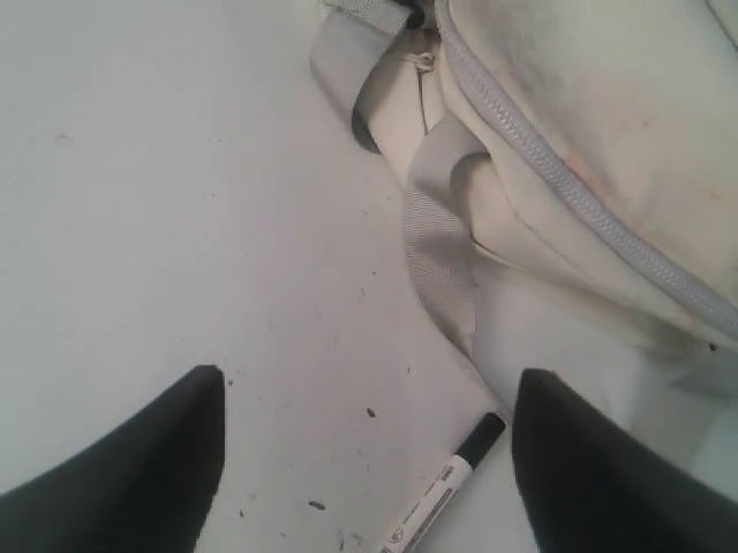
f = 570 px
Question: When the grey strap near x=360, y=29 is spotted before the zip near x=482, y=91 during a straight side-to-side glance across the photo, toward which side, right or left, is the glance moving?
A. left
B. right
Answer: B

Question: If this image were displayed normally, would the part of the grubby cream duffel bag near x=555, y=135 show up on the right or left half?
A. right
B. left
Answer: A

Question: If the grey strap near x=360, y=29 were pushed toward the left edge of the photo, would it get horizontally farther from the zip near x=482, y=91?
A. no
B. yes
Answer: B

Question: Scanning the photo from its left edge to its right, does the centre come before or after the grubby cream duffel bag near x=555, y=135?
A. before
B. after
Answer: A

